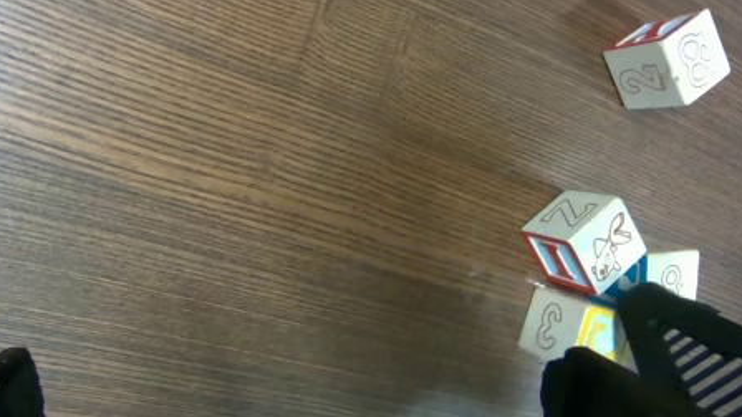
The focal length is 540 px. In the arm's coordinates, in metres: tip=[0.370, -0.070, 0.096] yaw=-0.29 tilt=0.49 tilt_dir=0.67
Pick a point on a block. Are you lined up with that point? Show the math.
Block: pixel (666, 62)
Spot straight below the gripper: (214, 261)
Offset right in the image ≈ 0.179 m
Offset up in the image ≈ 0.079 m
Image right, in the arm's axes = (cos(yaw), sin(yaw)) = (cos(-0.29), sin(-0.29)) = (0.958, -0.286)
Image up, in the arm's axes = (-sin(yaw), cos(yaw)) = (0.286, 0.958)
Move = offset right * image right + offset up * image up = 0.179 * (0.958, -0.286) + 0.079 * (0.286, 0.958) = (0.194, 0.024) m
Target = tip + move = (0.370, -0.070) + (0.194, 0.024) = (0.564, -0.046) m
Distance to move = sqrt(0.194^2 + 0.024^2) = 0.195 m
Lined up (within 0.02 m)? 0.195 >= 0.02, so no
